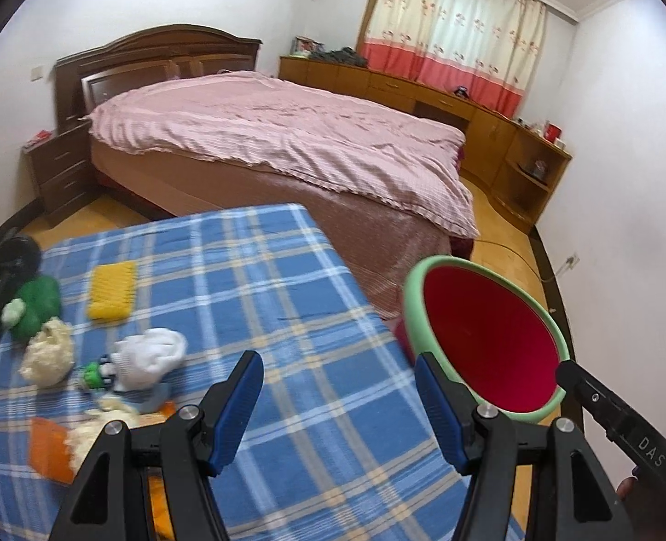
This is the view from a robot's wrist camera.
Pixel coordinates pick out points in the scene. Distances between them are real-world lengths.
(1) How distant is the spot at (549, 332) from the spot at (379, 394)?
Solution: 272 millimetres
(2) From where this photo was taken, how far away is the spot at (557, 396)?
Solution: 215 millimetres
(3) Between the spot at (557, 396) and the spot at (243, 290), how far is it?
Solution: 369 millimetres
